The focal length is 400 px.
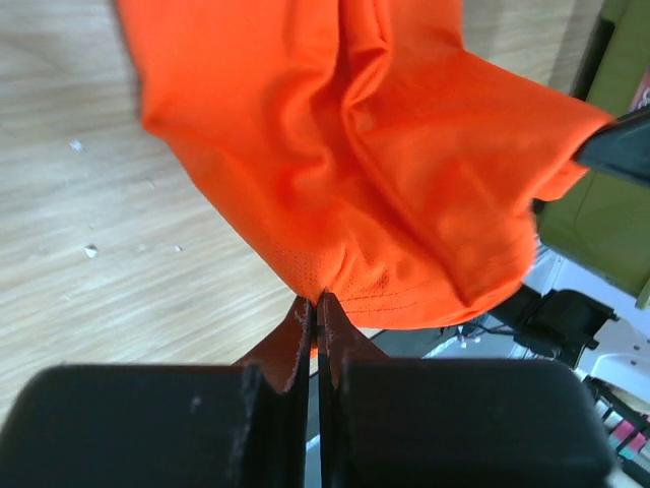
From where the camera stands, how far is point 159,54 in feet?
0.555

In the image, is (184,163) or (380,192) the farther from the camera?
(380,192)

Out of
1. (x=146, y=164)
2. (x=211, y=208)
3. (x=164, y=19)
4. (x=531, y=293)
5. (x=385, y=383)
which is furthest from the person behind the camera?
(x=531, y=293)

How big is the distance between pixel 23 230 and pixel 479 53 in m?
0.329

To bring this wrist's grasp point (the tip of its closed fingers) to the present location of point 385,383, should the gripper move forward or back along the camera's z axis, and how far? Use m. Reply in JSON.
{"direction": "back", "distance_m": 0.116}

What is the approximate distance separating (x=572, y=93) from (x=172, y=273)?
0.478 m

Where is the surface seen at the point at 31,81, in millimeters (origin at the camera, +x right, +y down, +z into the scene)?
(-114, -64, 153)

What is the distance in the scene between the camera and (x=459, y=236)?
195 millimetres

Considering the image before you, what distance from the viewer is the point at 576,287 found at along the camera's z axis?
76.0cm

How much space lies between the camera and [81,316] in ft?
0.692

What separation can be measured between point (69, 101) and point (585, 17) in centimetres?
46.4

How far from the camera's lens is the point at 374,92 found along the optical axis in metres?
0.228

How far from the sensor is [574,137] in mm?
188

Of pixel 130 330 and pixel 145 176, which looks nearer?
pixel 145 176

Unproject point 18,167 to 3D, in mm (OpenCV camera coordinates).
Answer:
(-127, -33, 163)

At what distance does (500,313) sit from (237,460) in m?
0.555

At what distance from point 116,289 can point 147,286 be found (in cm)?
1.7

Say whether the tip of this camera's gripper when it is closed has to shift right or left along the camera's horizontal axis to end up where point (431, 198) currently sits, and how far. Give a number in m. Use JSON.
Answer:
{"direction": "right", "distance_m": 0.056}

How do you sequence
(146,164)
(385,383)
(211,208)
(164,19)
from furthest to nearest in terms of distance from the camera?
(211,208)
(146,164)
(164,19)
(385,383)

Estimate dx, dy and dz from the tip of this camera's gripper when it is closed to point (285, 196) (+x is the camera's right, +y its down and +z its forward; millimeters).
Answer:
(-15, -41, 33)

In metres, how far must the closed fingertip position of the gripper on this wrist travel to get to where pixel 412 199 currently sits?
0.082

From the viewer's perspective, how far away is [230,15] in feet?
0.582

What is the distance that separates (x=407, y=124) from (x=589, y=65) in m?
0.379

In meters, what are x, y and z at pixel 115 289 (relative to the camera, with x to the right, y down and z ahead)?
(-0.115, 0.023, 0.215)

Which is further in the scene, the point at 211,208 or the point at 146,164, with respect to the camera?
the point at 211,208

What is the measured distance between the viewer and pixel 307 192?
19.0cm

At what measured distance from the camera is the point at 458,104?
8.41 inches
